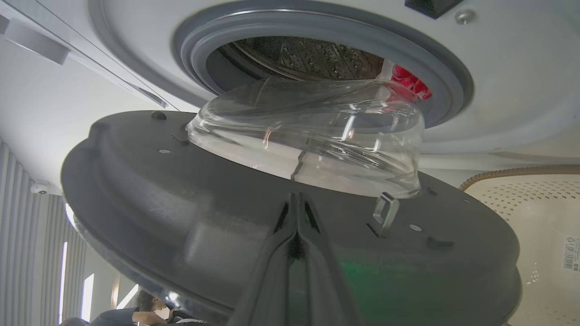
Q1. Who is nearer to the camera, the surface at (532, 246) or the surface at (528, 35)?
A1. The surface at (528, 35)

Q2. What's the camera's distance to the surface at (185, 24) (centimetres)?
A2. 19.0 centimeters

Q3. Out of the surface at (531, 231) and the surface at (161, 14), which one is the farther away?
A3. The surface at (531, 231)

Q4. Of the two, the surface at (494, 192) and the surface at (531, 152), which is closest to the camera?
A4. The surface at (531, 152)

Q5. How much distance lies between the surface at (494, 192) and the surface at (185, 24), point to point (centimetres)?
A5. 51.8 centimeters

